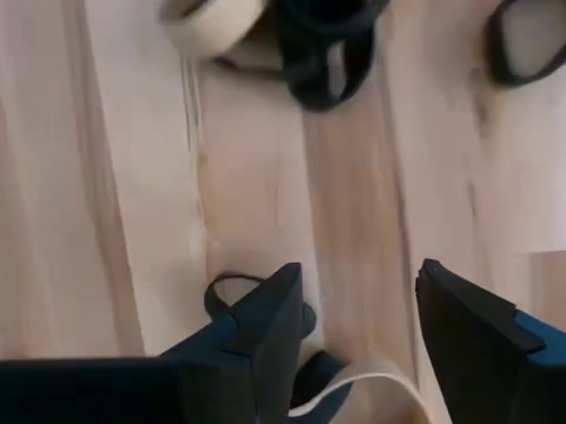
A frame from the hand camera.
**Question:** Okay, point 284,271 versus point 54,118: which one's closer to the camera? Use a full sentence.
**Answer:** Comparing how far point 284,271 and point 54,118 are from the camera, the nearer is point 284,271.

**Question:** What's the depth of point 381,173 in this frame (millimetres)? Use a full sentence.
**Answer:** Measured from the camera, point 381,173 is 168 millimetres away.

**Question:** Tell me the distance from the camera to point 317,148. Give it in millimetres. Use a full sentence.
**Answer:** The image puts point 317,148 at a depth of 170 millimetres.

